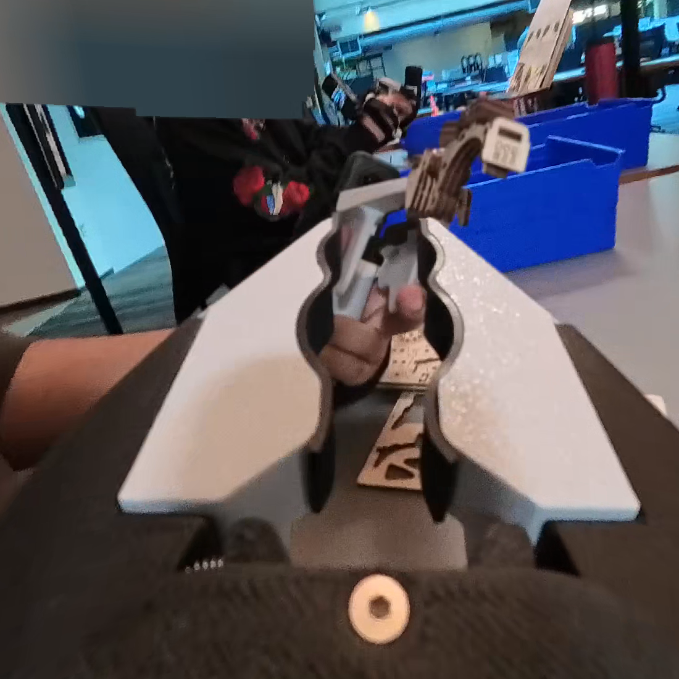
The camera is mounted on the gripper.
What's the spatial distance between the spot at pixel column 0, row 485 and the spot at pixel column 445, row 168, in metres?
approx. 0.308 metres
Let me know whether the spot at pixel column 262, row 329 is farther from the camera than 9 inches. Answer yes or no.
no
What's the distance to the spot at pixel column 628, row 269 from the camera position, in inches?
approx. 17.7 inches
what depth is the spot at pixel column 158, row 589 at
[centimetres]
approx. 5.8 centimetres
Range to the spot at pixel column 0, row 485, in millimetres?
approx. 322 millimetres
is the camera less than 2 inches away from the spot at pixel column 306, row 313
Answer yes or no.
no
